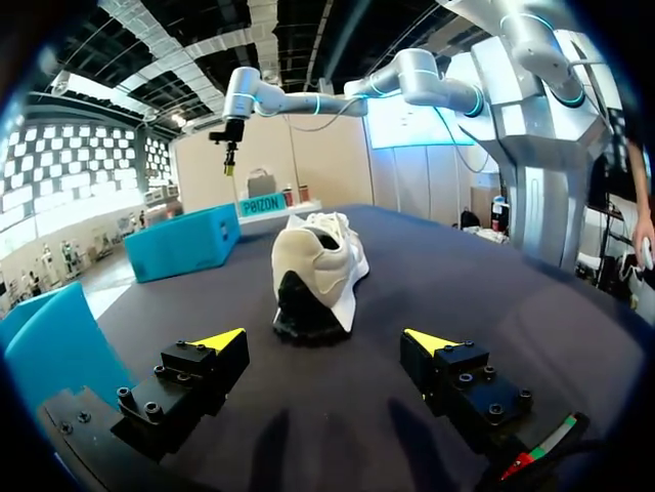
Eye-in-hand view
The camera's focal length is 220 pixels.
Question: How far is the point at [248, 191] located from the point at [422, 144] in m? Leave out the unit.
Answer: 1.72

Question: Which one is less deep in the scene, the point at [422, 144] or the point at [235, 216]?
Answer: point at [235, 216]

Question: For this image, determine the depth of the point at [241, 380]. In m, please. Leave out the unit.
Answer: 0.17

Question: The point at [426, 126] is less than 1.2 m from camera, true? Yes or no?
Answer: No.

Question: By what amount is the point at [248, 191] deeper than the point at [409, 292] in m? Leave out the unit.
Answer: 1.61

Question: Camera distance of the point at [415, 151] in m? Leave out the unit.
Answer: 2.28

